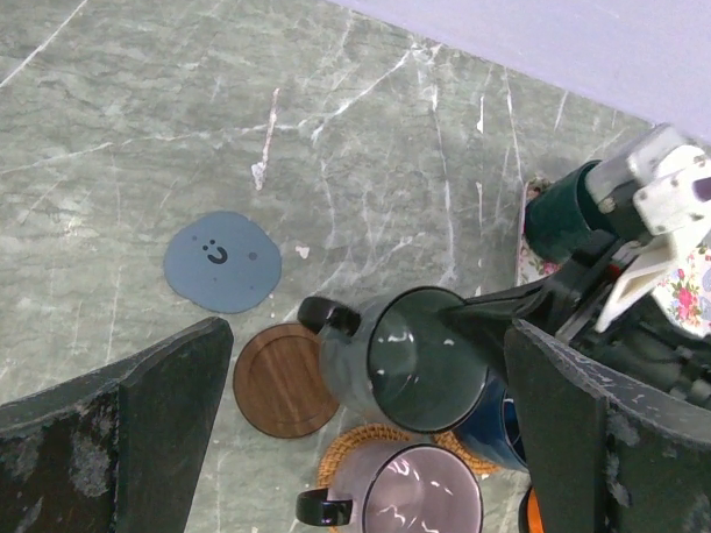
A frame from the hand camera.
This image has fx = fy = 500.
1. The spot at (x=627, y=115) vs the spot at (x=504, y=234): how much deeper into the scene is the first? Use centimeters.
11.8 centimeters
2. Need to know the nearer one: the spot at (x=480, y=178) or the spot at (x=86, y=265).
the spot at (x=86, y=265)
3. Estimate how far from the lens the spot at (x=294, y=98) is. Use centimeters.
47.5 centimeters
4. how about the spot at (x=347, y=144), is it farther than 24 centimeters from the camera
yes
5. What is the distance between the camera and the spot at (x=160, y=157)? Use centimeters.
41.9 centimeters
